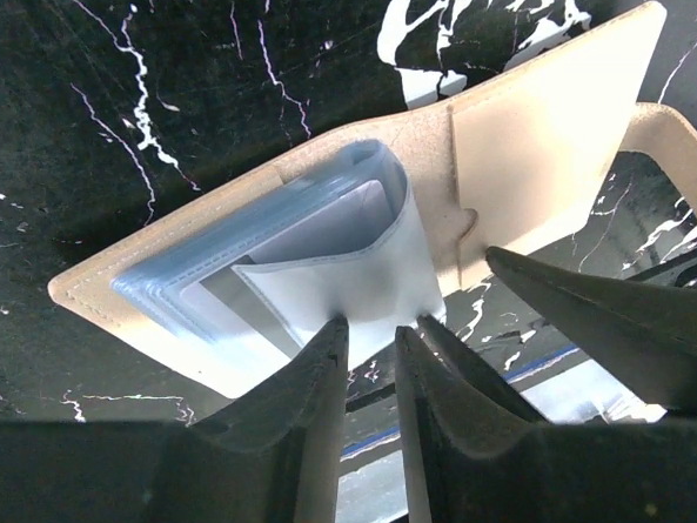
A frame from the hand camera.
Question: How much further from the camera does the spot at [637, 369] appear to be than the spot at [112, 115]?
Answer: 1.5 inches

Question: I'm trying to figure out if the spot at [421, 33] or the spot at [495, 162] is closer to the camera. Which?
Answer: The spot at [421, 33]

Question: What's the distance to the spot at [52, 29] from the camera position?
Answer: 3.2 inches

Question: Between the spot at [66, 252] and the spot at [574, 363], what's closest to the camera?
Answer: The spot at [66, 252]

